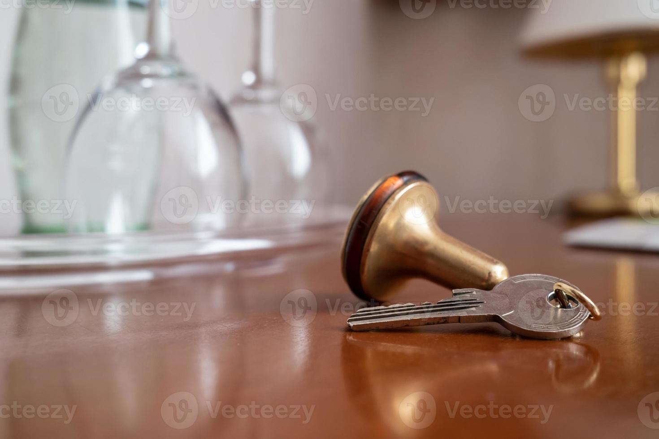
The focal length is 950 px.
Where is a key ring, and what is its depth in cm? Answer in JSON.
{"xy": [578, 296], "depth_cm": 20.6}
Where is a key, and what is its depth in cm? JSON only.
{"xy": [494, 306], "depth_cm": 21.3}
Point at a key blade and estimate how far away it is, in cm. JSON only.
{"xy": [412, 315], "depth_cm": 21.4}
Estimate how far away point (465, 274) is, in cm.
23.2
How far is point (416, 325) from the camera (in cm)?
21.4
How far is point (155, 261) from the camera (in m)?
0.316
